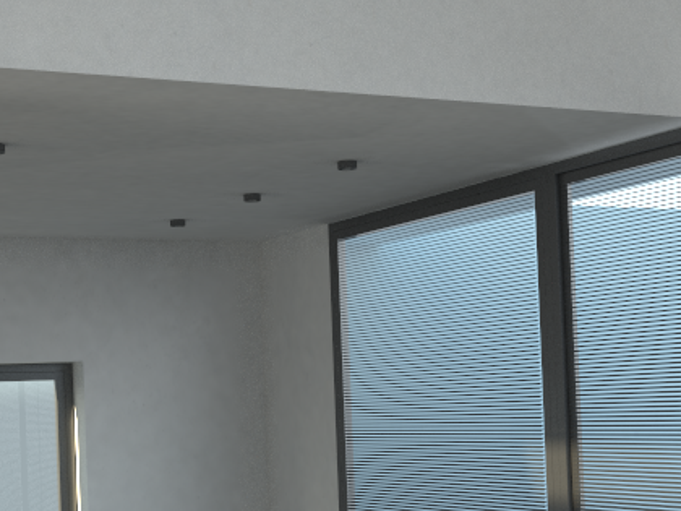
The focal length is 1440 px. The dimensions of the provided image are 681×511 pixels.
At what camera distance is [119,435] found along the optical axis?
824 cm

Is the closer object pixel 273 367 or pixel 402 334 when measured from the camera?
pixel 402 334

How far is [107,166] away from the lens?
5851 mm

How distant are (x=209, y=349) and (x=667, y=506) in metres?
3.68

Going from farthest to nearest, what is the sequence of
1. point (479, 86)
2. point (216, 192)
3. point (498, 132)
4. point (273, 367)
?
point (273, 367)
point (216, 192)
point (498, 132)
point (479, 86)

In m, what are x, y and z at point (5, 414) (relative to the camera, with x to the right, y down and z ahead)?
(-1.92, 0.91, 8.15)

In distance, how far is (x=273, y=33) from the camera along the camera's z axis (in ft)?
15.0

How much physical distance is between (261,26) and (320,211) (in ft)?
9.84

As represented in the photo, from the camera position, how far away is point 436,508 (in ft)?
23.0

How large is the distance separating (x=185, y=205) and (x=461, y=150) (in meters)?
1.75

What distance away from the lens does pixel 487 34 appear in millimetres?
4964

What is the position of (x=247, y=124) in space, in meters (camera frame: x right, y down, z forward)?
(-0.33, -0.46, 5.11)

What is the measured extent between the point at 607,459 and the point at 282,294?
3020 millimetres

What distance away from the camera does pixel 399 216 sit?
735cm

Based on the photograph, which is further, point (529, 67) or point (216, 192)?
point (216, 192)

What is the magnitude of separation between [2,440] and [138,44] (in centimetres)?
435

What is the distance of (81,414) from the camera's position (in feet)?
26.9

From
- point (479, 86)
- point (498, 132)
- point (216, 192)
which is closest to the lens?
point (479, 86)

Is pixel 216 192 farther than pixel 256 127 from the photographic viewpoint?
Yes

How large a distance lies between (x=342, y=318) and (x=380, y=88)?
3247mm

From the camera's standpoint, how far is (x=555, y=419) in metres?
6.19

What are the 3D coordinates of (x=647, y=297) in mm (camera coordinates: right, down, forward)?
(1206, 169, 5704)

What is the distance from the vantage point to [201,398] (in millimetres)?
8520
